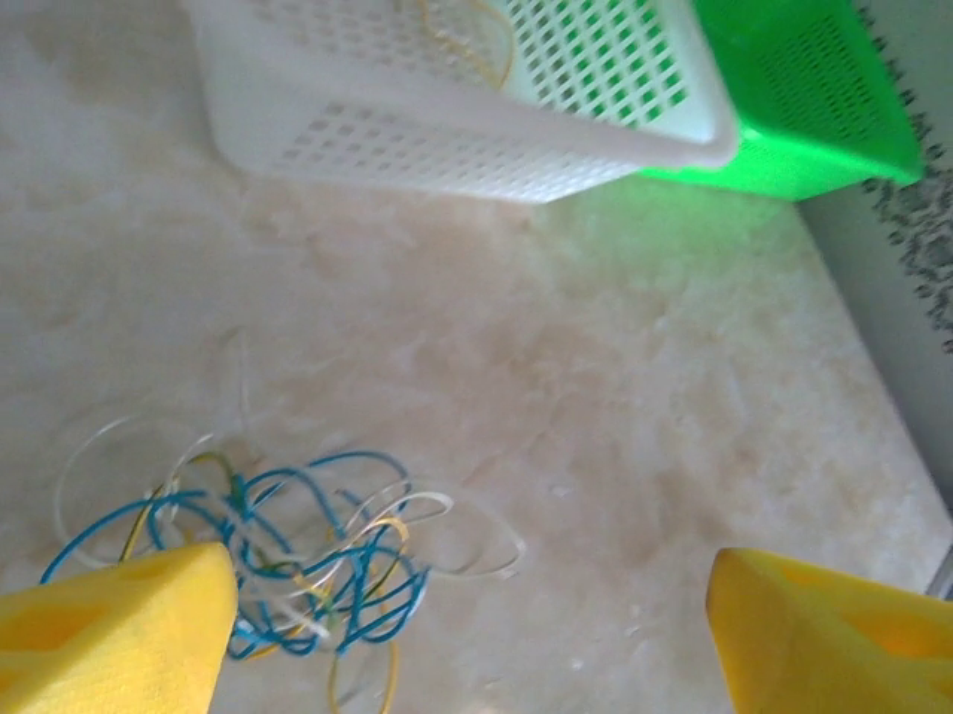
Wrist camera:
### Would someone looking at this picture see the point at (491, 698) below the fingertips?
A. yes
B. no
A. yes

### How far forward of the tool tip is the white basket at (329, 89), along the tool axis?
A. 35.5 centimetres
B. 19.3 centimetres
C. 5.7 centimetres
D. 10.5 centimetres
D. 10.5 centimetres

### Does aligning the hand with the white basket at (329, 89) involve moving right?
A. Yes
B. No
B. No

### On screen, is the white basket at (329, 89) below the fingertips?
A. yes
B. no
B. no

